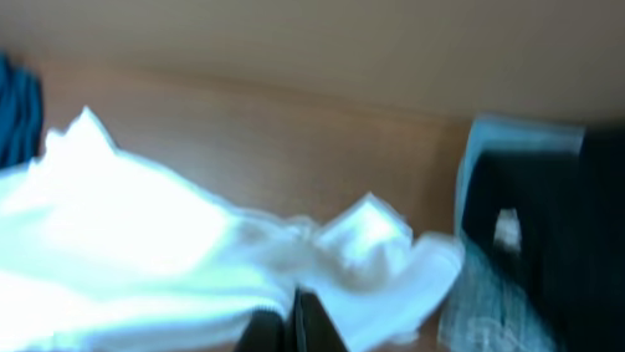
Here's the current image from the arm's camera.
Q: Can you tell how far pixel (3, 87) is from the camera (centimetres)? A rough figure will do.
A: Maybe 68 centimetres.
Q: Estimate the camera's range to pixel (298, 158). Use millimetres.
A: Pixel (298, 158) sits about 546 millimetres away.
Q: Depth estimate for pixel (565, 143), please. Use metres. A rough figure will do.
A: 0.42 metres, roughly.
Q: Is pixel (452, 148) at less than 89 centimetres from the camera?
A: yes
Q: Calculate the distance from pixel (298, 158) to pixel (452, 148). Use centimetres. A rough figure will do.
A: About 20 centimetres apart.
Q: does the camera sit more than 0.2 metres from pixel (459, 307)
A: yes
